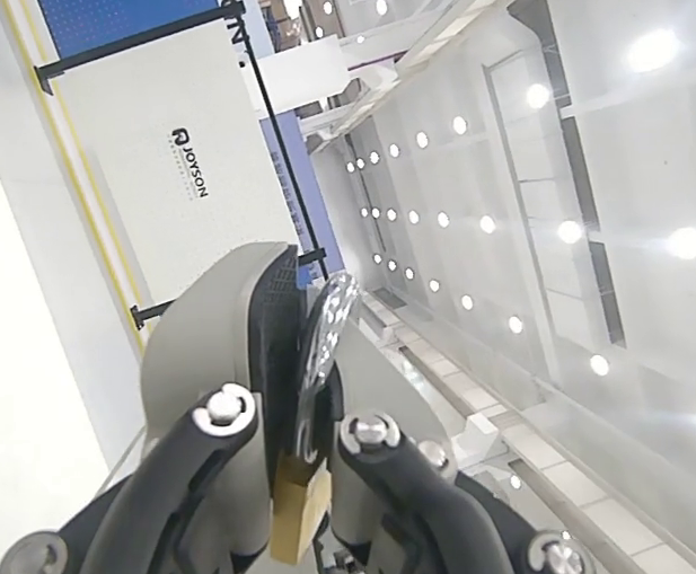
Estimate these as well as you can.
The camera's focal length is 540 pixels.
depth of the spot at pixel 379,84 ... 603.6 centimetres.
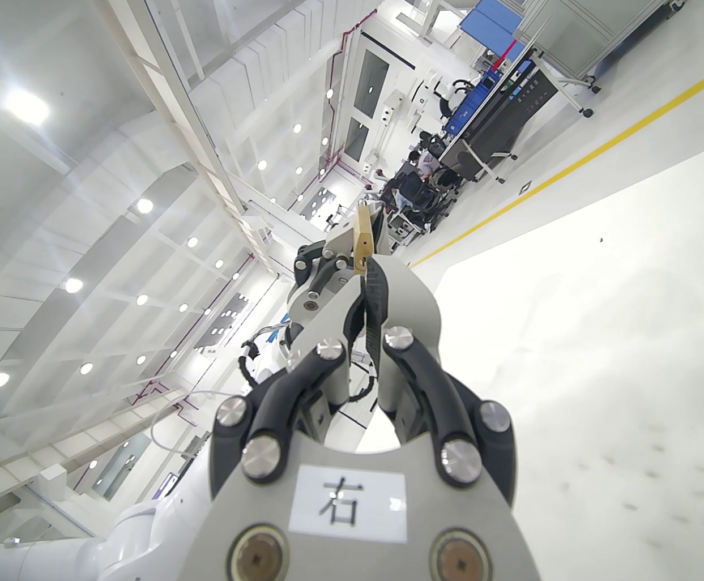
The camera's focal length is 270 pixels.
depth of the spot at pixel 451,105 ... 316.7 centimetres.
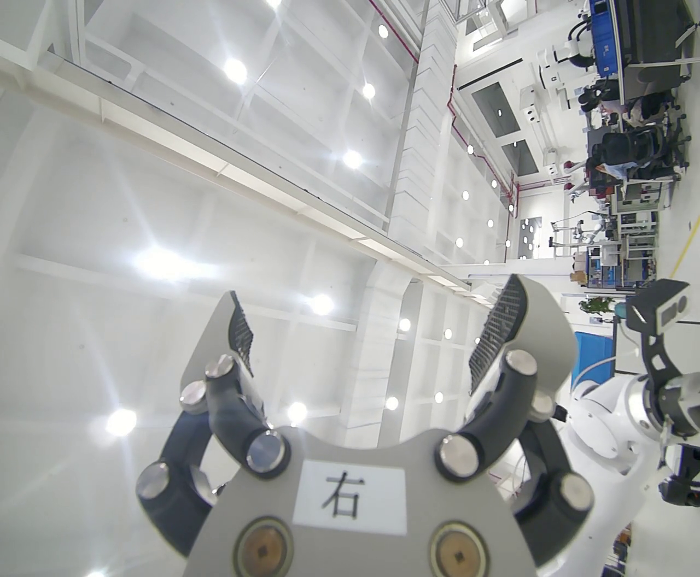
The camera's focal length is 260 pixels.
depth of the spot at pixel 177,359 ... 244.1 centimetres.
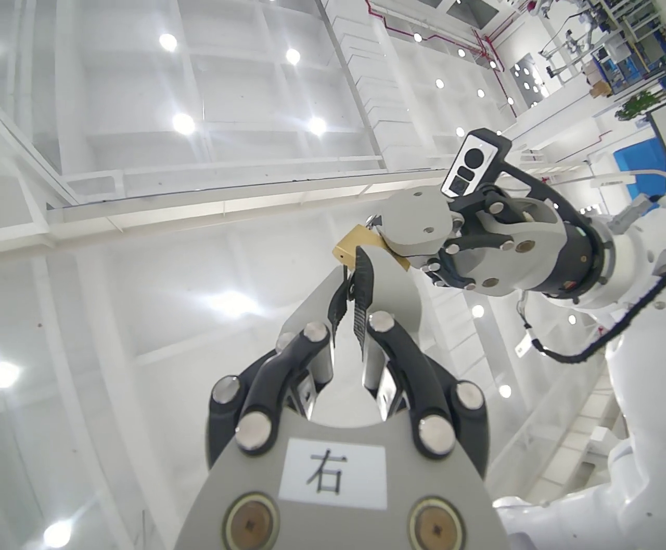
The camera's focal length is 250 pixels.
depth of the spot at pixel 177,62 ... 254.6 centimetres.
